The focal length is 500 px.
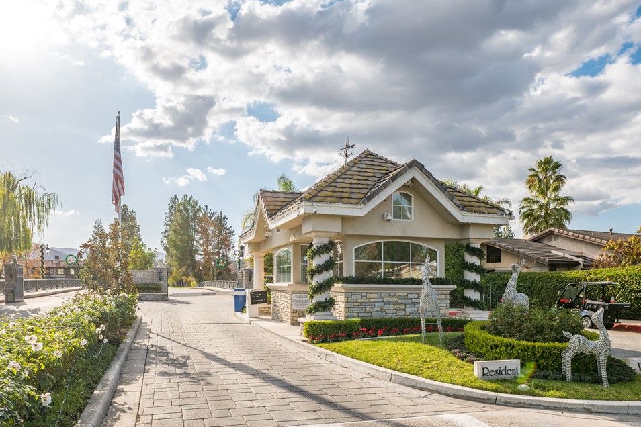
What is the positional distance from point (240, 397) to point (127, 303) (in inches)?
365

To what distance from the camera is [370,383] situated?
9292 mm

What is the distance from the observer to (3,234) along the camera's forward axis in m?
29.5

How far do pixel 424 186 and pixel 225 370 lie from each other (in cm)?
885

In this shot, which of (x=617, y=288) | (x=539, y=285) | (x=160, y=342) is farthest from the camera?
(x=539, y=285)

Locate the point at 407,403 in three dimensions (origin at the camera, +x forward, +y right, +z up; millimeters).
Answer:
(7936, 1361, -2968)

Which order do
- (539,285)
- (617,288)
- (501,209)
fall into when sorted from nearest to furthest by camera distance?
(501,209) < (617,288) < (539,285)

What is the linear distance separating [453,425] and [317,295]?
871 cm

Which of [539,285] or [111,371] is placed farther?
[539,285]

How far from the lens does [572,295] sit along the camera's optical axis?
873 inches

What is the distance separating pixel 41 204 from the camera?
1329 inches

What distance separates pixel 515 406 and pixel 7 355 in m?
7.10

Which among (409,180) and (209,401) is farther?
(409,180)

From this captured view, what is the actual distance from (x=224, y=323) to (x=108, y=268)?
492 centimetres

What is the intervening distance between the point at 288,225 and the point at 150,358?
24.7 feet

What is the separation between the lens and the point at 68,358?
7.70 meters

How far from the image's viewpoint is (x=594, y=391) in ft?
27.2

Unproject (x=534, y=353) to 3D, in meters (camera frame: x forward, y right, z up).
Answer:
(9.39, 3.97, -2.60)

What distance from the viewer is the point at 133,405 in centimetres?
762

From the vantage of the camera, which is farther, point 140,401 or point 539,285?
point 539,285

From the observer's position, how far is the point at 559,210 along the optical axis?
3825 centimetres

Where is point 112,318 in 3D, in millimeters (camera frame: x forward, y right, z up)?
(12583, -5152, -2606)

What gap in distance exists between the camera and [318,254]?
1517cm
